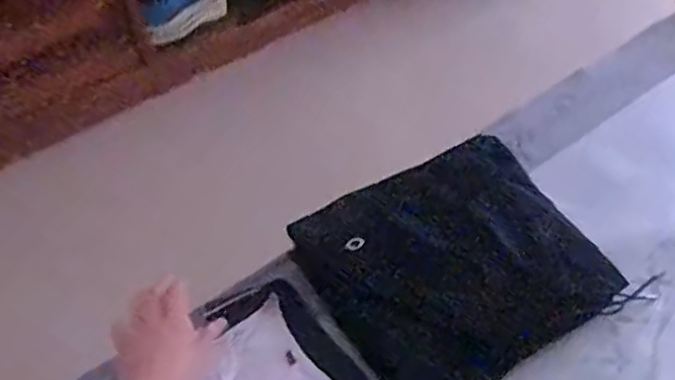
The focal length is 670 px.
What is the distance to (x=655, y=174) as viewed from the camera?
3.129ft

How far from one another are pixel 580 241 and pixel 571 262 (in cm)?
3.3

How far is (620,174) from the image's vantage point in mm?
953

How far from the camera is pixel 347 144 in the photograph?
2476 mm

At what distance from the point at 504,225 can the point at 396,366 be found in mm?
226

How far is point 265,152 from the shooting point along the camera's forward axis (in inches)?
91.18

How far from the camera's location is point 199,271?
232.3 centimetres

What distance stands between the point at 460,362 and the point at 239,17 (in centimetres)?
146.8

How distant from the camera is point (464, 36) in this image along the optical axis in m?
2.442

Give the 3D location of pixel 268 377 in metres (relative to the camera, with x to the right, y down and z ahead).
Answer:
(-0.071, 0.202, 0.725)

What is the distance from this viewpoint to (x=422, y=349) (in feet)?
2.395

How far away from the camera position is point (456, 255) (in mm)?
793

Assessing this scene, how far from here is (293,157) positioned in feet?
7.855

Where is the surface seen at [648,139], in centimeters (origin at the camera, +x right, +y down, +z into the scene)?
(48.3, -8.2, 99.0)

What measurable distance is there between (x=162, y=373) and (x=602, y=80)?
32.33 inches

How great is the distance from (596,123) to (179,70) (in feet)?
4.100

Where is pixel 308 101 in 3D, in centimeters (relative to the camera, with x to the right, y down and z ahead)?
(-7.7, -27.9, 230.2)

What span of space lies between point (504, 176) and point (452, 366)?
267mm
